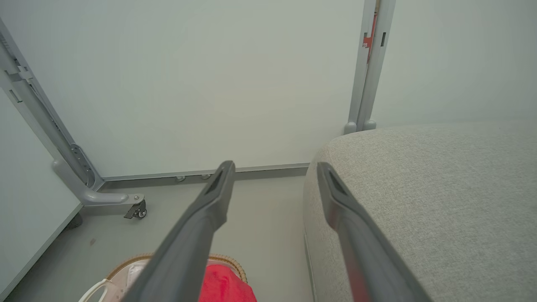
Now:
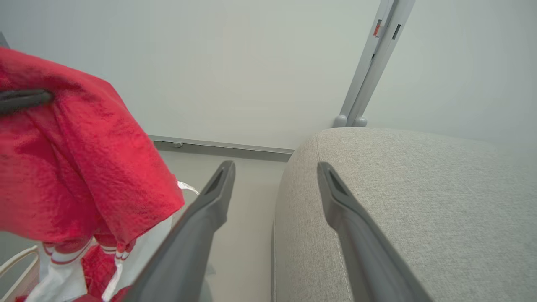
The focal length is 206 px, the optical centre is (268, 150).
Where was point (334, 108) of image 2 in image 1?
[342, 116]
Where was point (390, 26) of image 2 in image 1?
[377, 35]
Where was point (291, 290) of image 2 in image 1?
[327, 284]
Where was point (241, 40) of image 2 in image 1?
[247, 75]
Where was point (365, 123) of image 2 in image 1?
[374, 125]
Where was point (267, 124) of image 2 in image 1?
[283, 143]
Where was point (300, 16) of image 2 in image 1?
[294, 45]
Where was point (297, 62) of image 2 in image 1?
[299, 84]
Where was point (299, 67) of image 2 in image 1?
[302, 87]
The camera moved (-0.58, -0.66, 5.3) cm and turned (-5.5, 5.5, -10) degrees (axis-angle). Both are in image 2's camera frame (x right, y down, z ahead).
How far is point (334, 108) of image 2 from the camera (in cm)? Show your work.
Match in image 1: (342, 116)
Lens distortion: small
With the camera's turn undone = (342, 116) rotated by (5.5, -5.5, 10) degrees = (328, 108)
Parallax in x = 328 - 334 = -6 px, too small to triangulate
Depth ~ 65.0 cm
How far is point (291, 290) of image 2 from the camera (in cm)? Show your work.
Match in image 1: (327, 284)
Lens distortion: small
With the camera's turn undone = (327, 284) rotated by (5.5, -5.5, 10) degrees = (283, 261)
Parallax in y = 261 - 290 = -29 px
Pixels from centre = 261 - 150 = 111 px
Depth = (focal length * move down - pixels from centre * move ahead) / parallax = (206 * (-0.66) - 111 * 5.3) / (-29) = (-135.96 - 588.3) / (-29) = -724.26 / (-29) = 25.0 cm
